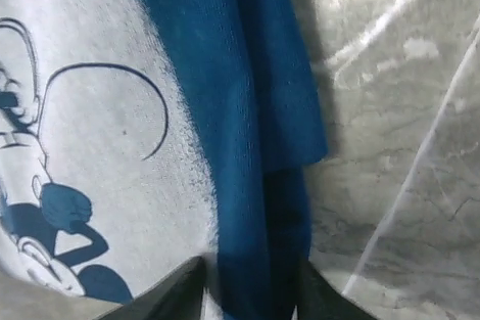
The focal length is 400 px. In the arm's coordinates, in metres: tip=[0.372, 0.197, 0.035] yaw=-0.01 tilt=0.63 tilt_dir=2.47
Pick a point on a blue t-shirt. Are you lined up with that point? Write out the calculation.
Blue t-shirt: pixel (126, 125)
Where the gripper would land if it went straight down: (247, 267)
Gap right in the picture ≈ -0.053 m
Gap up in the picture ≈ 0.046 m
Picture right, in the arm's axes = (cos(yaw), sin(yaw)) = (cos(-0.01), sin(-0.01)) = (1.000, -0.010)
Picture up, in the arm's axes = (-sin(yaw), cos(yaw)) = (0.010, 1.000)
Move = gap right · picture right + gap up · picture up = -0.053 · (1.000, -0.010) + 0.046 · (0.010, 1.000) = (-0.053, 0.047) m
New position = tip + move = (0.372, 0.197) + (-0.053, 0.047) = (0.319, 0.244) m
Distance to move = √((-0.053)² + 0.047²) = 0.071 m
Lined up (within 0.02 m)? 0.071 ≥ 0.02, so no
